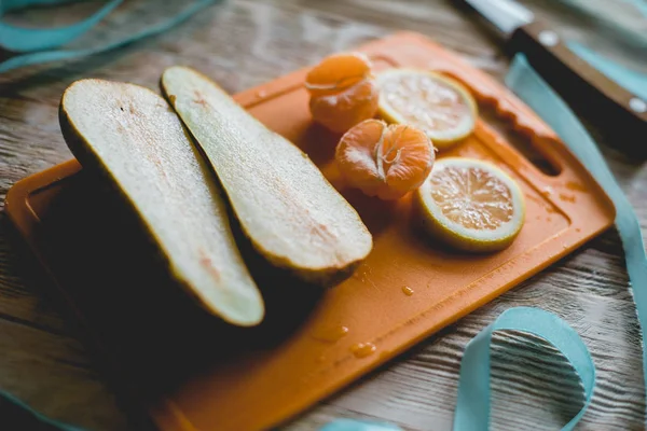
<question>To grasp the orange fruit piece at <385, 158>, what opening width is needed, in mm? Reply in plain English.</question>
<answer>It measures about 48 millimetres.</answer>
<question>Jaw opening for the sliced citrus fruit at <471, 205>, in mm? Reply in plain English.</question>
<answer>About 54 millimetres, judging by the image.</answer>
<question>What size is the cut pear at <163, 190> along its longest edge, in mm? Reply in plain English.</question>
<answer>Estimated 134 millimetres.</answer>
